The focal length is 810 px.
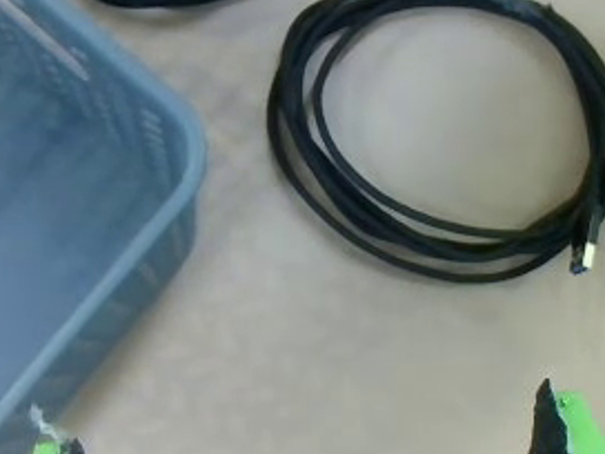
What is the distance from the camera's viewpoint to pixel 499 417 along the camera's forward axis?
36.2 centimetres

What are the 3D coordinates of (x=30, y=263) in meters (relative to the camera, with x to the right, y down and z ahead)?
(-0.127, 0.017, 0.361)

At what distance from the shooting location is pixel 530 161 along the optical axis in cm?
38.4

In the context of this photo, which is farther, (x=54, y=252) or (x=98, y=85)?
(x=54, y=252)

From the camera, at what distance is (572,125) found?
0.388 metres

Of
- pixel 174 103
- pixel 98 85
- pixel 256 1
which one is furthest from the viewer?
pixel 256 1

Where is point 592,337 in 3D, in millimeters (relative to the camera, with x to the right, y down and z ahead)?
(140, 53, 371)

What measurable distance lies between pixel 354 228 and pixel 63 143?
0.143 meters

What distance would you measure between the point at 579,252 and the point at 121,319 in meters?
0.207

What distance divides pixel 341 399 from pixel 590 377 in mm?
121

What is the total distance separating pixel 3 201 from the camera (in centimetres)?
36.6

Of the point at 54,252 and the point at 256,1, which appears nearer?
the point at 54,252

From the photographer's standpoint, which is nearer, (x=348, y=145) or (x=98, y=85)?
(x=98, y=85)

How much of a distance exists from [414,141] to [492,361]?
0.111m

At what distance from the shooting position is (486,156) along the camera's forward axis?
0.383 meters

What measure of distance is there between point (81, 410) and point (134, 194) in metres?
0.103

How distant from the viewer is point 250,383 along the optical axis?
36.0 cm

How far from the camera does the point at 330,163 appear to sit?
36.2 cm

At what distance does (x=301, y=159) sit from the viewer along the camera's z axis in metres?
0.376

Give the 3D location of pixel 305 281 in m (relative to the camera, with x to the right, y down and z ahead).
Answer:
(0.002, 0.025, 0.369)

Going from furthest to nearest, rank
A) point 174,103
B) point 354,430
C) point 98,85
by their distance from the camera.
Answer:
point 354,430, point 98,85, point 174,103

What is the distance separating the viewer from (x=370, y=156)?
38.0 centimetres

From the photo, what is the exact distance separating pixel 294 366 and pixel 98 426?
0.309 feet
